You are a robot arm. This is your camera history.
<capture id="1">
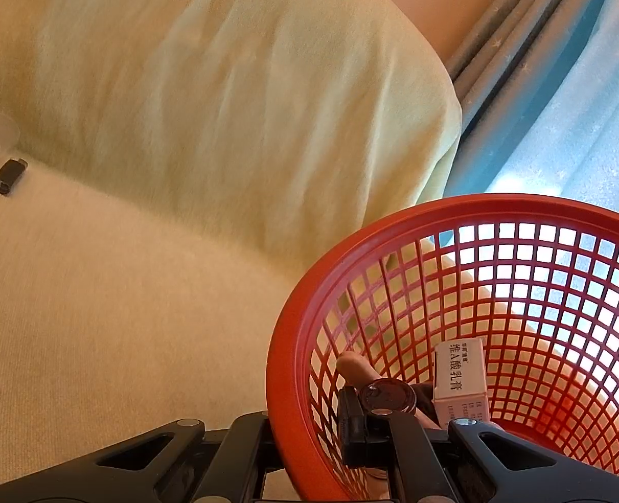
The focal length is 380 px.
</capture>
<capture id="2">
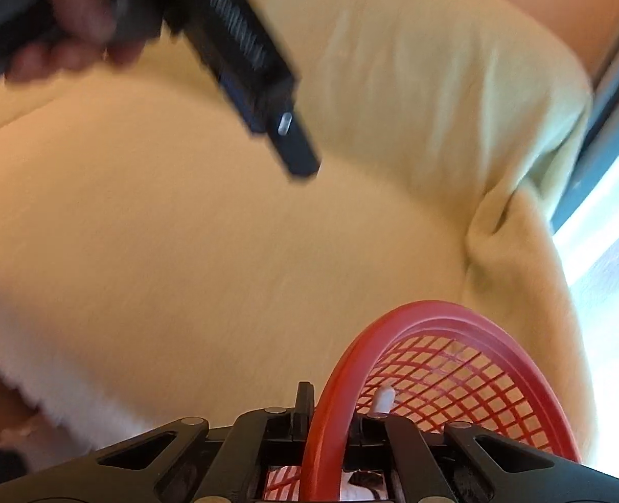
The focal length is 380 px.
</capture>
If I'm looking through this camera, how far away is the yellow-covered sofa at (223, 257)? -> Roughly 516 mm
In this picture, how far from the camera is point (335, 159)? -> Roughly 790 mm
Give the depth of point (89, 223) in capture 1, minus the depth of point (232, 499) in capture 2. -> 360 mm
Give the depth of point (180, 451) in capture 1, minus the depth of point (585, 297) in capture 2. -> -409 mm
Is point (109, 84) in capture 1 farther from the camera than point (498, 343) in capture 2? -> Yes
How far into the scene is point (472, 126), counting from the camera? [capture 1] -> Roughly 720 mm
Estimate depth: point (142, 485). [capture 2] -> Roughly 56 mm
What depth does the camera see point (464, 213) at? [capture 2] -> Roughly 737 mm
